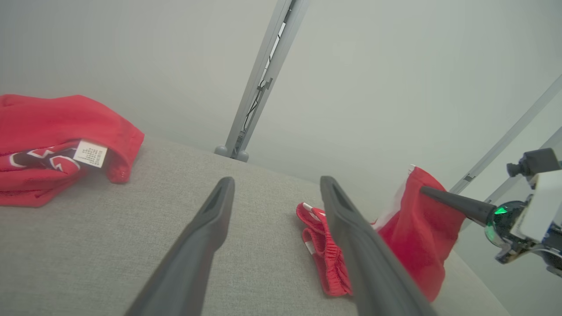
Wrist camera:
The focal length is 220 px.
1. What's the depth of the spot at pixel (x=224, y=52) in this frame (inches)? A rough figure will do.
23
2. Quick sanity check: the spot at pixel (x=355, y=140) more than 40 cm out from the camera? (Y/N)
Y
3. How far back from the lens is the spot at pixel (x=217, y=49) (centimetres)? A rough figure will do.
57
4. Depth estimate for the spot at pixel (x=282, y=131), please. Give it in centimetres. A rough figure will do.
74
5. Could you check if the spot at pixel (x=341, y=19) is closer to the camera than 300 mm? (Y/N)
N
